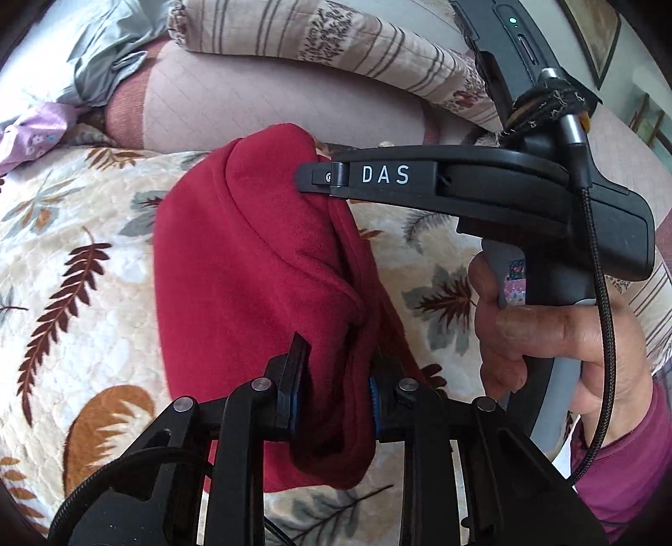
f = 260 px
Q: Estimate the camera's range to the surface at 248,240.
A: Somewhere near 12.1 cm.
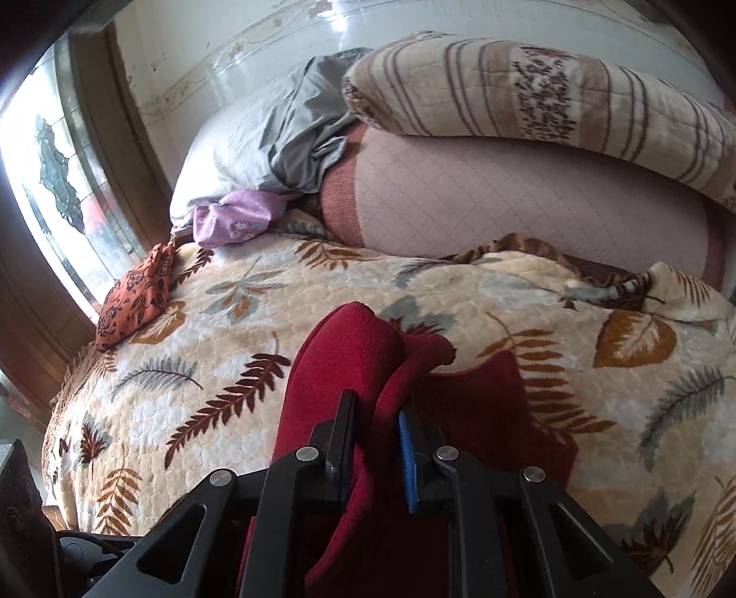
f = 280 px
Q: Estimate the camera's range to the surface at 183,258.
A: Somewhere near 56.5 cm.
